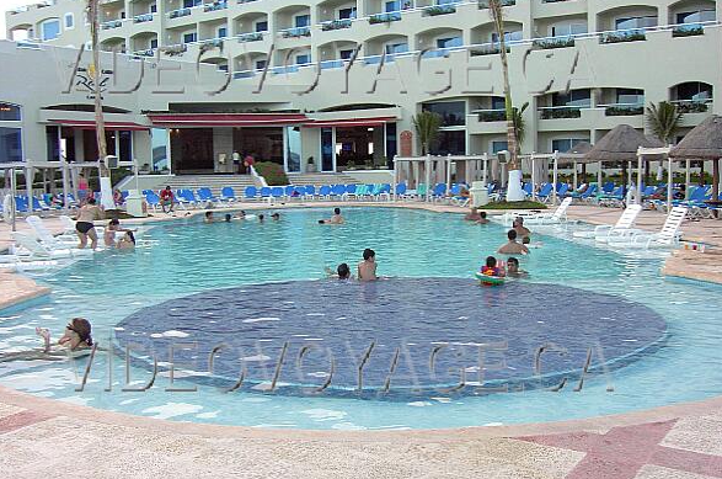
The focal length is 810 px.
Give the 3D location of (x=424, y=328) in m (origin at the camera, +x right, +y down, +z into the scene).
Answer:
(0.73, 1.02, 9.37)

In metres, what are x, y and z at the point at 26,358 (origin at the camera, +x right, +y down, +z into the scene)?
(-3.41, 1.22, 8.25)

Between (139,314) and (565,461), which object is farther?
(139,314)

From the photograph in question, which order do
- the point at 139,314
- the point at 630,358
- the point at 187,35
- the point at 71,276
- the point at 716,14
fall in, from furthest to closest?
the point at 187,35 > the point at 716,14 > the point at 71,276 > the point at 139,314 > the point at 630,358

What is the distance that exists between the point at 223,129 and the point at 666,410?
135ft

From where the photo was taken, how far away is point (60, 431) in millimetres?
5063

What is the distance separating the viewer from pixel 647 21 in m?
37.5

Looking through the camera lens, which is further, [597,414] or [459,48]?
[459,48]

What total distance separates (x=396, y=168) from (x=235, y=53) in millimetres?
19040

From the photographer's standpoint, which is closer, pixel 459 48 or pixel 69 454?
pixel 69 454

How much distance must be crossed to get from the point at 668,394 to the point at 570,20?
35191 mm

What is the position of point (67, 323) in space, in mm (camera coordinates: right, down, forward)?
(-3671, 1044, 10125)

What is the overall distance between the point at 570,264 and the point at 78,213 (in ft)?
48.5

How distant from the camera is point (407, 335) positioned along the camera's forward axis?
9.02m

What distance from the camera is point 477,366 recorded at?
25.3ft

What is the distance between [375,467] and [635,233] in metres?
13.4

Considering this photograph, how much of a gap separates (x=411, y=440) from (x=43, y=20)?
60.2 metres

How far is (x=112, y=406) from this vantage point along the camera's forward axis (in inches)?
265

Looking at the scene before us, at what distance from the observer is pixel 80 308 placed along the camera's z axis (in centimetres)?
1097

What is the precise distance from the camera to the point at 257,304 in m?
11.0

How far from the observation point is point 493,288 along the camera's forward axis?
465 inches

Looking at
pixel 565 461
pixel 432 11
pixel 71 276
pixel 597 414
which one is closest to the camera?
pixel 565 461

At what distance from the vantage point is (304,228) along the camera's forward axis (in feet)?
73.0
